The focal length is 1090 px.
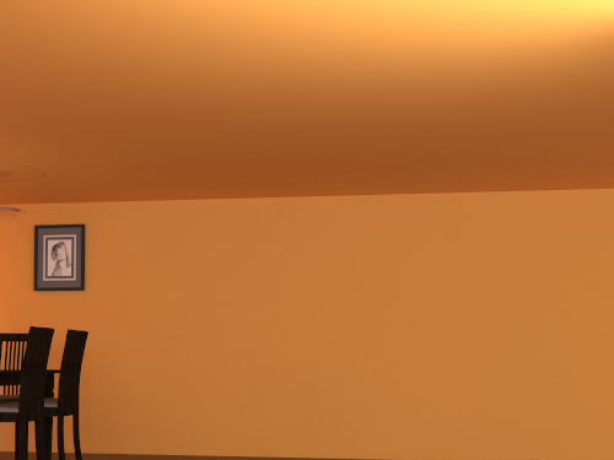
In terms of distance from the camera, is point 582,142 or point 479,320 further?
point 479,320

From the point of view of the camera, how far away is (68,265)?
289 inches

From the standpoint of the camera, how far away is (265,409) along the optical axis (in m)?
7.11

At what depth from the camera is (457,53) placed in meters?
3.93

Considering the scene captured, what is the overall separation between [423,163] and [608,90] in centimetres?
169

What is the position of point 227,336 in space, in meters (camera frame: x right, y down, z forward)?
(-0.53, 0.71, 7.19)

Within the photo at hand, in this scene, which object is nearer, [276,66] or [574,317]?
[276,66]

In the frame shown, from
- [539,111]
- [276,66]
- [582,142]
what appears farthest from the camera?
[582,142]

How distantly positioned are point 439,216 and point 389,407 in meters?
1.27

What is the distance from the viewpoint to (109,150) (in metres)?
5.57

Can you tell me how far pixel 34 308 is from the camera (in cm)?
736

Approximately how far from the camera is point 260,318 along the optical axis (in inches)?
283

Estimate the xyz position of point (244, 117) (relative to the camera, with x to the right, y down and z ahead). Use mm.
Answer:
(-277, -499, 4865)

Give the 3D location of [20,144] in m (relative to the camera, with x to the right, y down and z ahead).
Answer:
(-1.43, -0.43, 5.38)

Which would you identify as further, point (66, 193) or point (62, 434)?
point (66, 193)

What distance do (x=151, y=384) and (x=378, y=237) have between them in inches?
70.8

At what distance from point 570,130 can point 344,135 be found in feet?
3.44

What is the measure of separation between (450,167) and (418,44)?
8.04 ft

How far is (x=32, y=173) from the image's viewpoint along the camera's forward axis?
6233 millimetres

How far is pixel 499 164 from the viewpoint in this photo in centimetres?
615

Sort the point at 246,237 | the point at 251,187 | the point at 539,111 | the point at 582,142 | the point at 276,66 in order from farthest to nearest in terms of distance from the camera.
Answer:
the point at 246,237, the point at 251,187, the point at 582,142, the point at 539,111, the point at 276,66

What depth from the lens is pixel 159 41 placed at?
370 cm

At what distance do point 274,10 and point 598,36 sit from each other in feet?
3.67
